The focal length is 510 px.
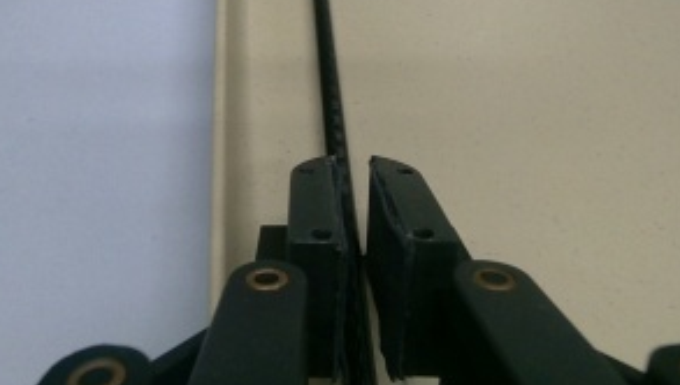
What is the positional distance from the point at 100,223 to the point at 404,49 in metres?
0.096

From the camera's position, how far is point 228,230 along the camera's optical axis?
10.2 centimetres

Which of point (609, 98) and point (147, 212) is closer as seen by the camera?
point (147, 212)

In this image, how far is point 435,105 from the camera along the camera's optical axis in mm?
140

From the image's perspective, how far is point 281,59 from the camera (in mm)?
139

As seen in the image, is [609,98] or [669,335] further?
[609,98]

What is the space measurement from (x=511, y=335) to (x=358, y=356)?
0.122 ft

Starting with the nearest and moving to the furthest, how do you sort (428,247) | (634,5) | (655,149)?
1. (428,247)
2. (655,149)
3. (634,5)

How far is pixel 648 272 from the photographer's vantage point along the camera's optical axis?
124mm

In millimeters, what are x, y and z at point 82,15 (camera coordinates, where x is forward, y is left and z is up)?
(141, 77, 53)

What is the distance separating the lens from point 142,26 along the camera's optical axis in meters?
0.142

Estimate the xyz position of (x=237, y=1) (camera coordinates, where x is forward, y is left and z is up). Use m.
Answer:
(0.144, 0.030, 0.056)

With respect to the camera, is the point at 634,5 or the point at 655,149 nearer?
the point at 655,149

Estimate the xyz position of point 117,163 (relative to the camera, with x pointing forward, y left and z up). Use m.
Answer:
(0.119, 0.055, 0.007)

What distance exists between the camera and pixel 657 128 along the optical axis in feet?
0.484

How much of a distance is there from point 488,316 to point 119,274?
79 millimetres

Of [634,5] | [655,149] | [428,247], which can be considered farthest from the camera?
[634,5]

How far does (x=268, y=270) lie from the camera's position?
69mm

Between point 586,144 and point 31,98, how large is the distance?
0.148 m

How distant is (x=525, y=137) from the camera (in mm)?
139

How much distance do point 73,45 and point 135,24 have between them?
1.9cm

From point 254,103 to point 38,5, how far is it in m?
0.076

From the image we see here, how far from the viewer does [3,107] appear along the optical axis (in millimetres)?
122
